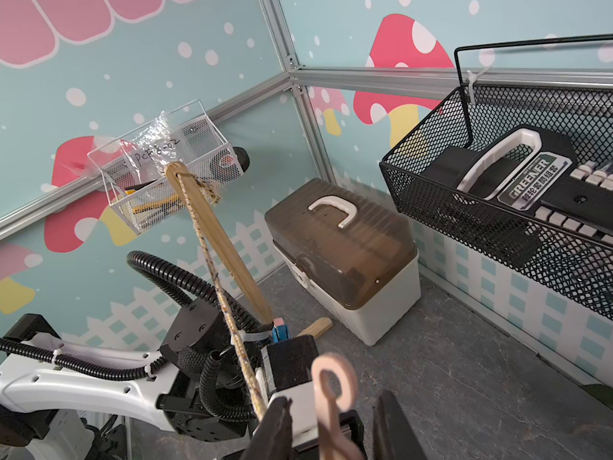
Input: What's the camera's distance to point (x=591, y=411)? Tell me briefly.
Output: Roughly 43.6 cm.
Input: What's the camera's distance to point (x=345, y=55)? Tell me briefly.
Output: Roughly 64.9 cm.
Input: What's the camera's distance to point (x=557, y=90)? Tell me briefly.
Output: Roughly 30.3 cm.
Input: What's the camera's distance to point (x=323, y=250)? Tell me briefly.
Output: Roughly 58.7 cm.
Input: What's the camera's distance to point (x=141, y=48)? Tell me briefly.
Output: Roughly 69.0 cm.
Input: What's the camera's distance to point (x=543, y=359)? Tell me briefly.
Output: Roughly 52.2 cm.
Input: What distance is there between point (x=557, y=90) and point (x=323, y=250)? Tell me briefly.
Output: Straight line: 39.4 cm.
